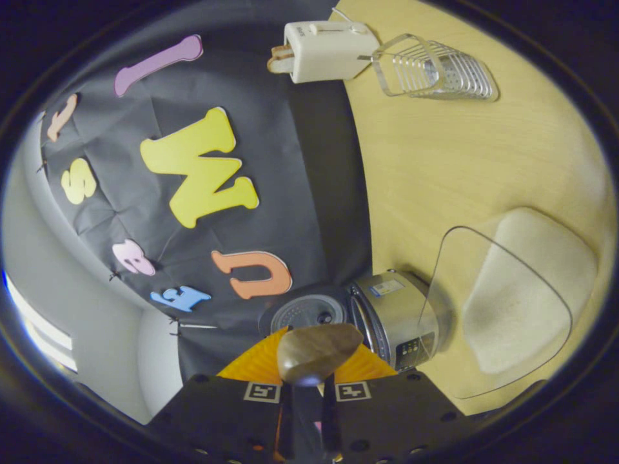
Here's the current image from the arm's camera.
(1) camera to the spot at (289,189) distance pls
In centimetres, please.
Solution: I'd say 62.2cm.
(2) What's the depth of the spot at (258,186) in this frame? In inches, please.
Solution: 23.8in, roughly.
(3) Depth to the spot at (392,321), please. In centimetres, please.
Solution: Maybe 31.2cm.
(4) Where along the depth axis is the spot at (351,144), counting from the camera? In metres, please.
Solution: Around 0.581m.
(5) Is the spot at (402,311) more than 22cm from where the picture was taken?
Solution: Yep.
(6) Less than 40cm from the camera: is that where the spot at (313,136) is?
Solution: Nope.
